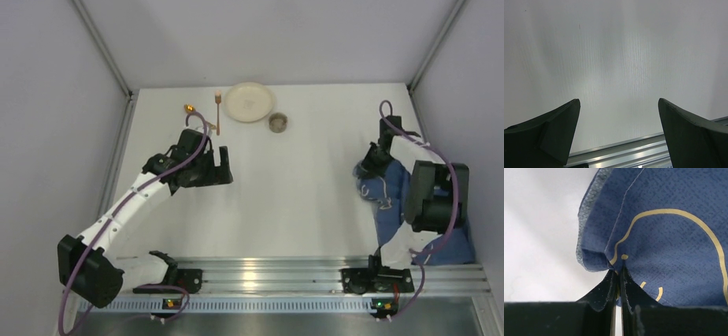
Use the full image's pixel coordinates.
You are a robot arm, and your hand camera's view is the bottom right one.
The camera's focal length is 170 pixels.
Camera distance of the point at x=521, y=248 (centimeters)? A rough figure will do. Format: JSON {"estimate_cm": 20}
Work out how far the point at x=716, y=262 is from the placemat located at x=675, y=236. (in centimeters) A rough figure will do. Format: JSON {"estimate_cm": 5}
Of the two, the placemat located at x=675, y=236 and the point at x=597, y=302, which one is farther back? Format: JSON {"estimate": "placemat located at x=675, y=236"}
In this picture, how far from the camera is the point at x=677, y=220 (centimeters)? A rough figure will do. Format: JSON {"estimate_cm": 13}
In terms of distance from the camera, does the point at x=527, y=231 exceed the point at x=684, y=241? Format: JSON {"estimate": true}
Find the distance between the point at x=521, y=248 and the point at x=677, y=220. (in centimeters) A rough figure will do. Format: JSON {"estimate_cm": 17}
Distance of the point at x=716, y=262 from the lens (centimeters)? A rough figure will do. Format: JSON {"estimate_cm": 14}
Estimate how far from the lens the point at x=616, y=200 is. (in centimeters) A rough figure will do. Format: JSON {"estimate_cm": 13}
